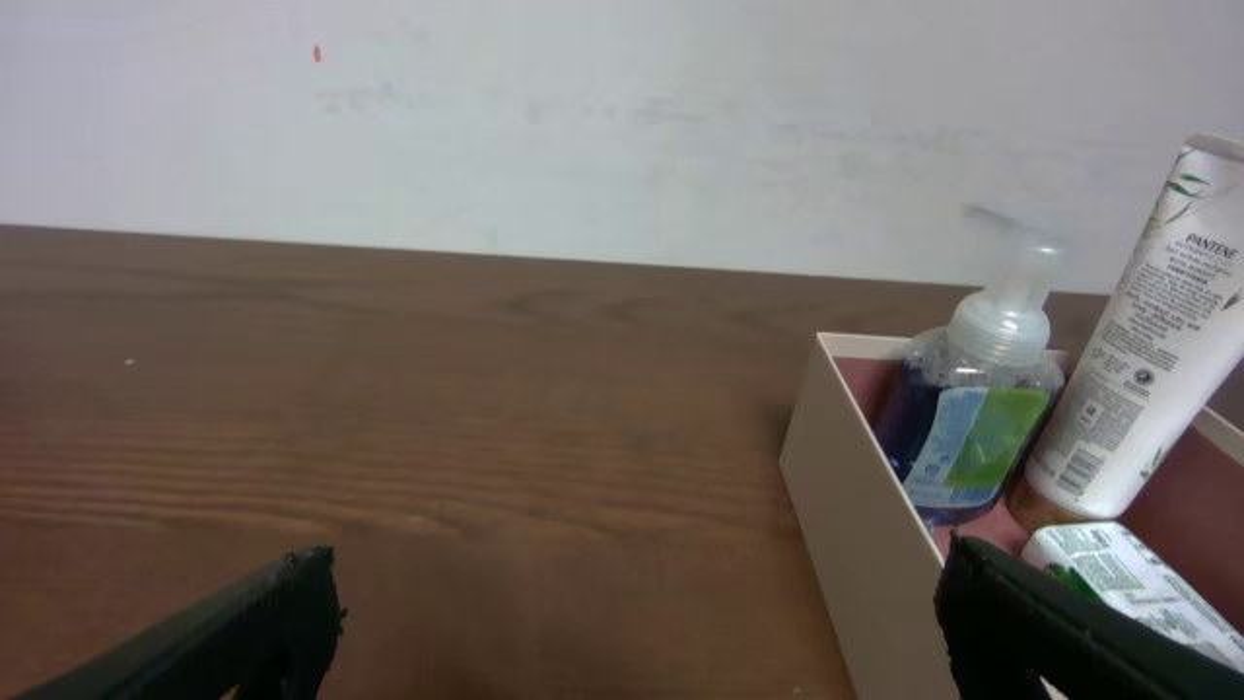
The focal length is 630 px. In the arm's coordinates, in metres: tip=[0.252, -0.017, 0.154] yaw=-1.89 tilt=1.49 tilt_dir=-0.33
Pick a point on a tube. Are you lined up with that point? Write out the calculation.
Tube: at (1163, 350)
Going straight down, the gripper lands: below the image
Offset right in the image ≈ 0.250 m
Offset up in the image ≈ 0.178 m
Image right, in the arm's axes = (cos(yaw), sin(yaw)) = (cos(-1.89), sin(-1.89)) = (-0.314, -0.949)
Image up, in the arm's axes = (-sin(yaw), cos(yaw)) = (0.949, -0.314)
Move = offset right · image right + offset up · image up = 0.250 · (-0.314, -0.949) + 0.178 · (0.949, -0.314) = (0.090, -0.293) m
New position = tip + move = (0.252, -0.017) + (0.090, -0.293) = (0.342, -0.310) m
Distance to move = √(0.090² + (-0.293)²) = 0.307 m
Lined up (within 0.02 m)? 0.307 ≥ 0.02, so no
